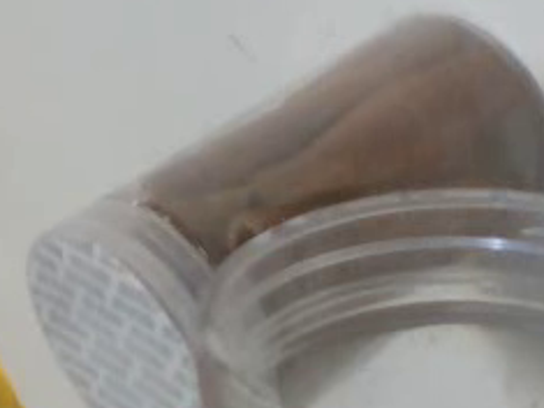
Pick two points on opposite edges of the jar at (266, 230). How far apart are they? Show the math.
Physical size ~ 13.0 cm
Edges: (74, 384), (499, 45)
Apparent size = sqrt((499 - 74)**2 + (384 - 45)**2) = 544 px
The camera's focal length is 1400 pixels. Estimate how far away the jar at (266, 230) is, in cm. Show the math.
Distance from the camera = focal length * physical size / apparent size = 1400 * 13.0 / 544 = 33.5 cm
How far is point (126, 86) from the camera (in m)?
0.474
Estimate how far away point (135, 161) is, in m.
0.497
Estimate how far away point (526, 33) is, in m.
0.329
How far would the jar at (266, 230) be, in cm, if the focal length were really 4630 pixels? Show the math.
Distance from the camera = focal length * physical size / apparent size = 4630 * 13.0 / 544 = 110.6 cm
